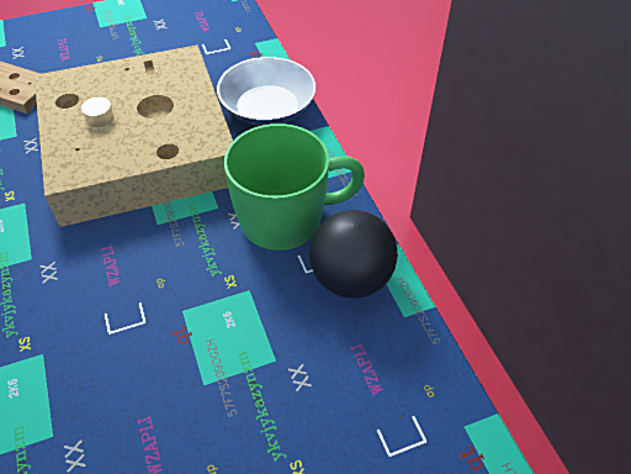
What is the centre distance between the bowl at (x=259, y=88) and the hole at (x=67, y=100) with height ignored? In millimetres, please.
185 millimetres
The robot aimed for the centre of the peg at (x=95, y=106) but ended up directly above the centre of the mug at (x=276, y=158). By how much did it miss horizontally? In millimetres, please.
182 millimetres
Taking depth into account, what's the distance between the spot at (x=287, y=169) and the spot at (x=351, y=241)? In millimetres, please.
127 millimetres
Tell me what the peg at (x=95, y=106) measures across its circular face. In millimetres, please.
24 millimetres
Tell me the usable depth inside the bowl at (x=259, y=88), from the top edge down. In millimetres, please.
22 millimetres
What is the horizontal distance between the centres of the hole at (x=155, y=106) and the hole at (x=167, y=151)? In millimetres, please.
62 millimetres
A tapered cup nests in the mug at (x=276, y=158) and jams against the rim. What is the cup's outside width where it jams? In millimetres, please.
77 millimetres
